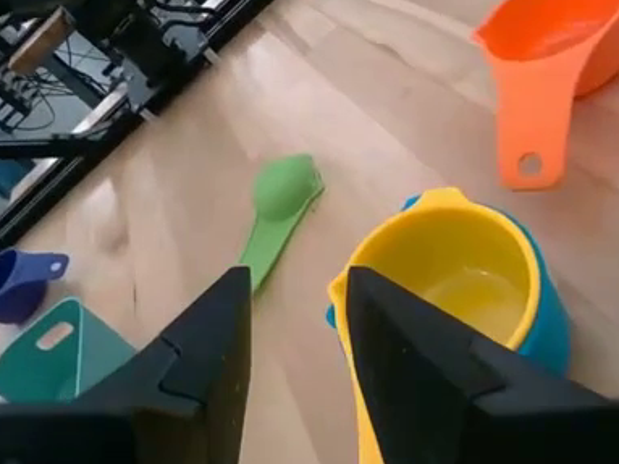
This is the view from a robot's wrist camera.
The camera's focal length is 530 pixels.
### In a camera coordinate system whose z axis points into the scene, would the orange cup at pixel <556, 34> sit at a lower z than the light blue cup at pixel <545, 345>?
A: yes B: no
B: no

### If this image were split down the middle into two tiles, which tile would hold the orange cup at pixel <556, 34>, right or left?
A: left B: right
B: right

